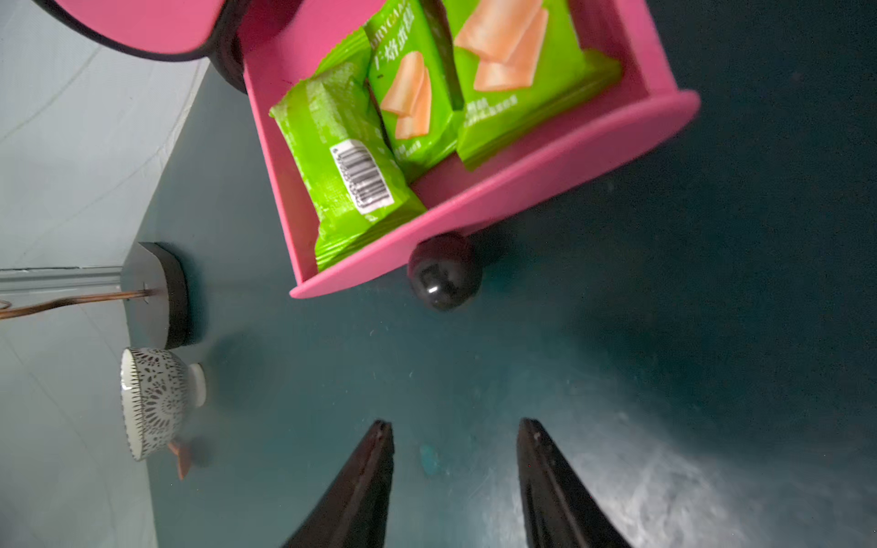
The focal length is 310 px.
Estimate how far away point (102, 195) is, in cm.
47.8
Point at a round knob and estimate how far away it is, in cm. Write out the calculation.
Position in the image: (443, 273)
Edge pixels: (411, 286), (478, 258)
Size in the image = √((478 - 411)² + (286 - 258)²) = 73 px
Actual size ≈ 2.8 cm
Depth = focal length · actual size / size in the image = 310 · 2.8 / 73 = 11.9 cm
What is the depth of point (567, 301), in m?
0.125
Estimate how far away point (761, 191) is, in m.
0.091
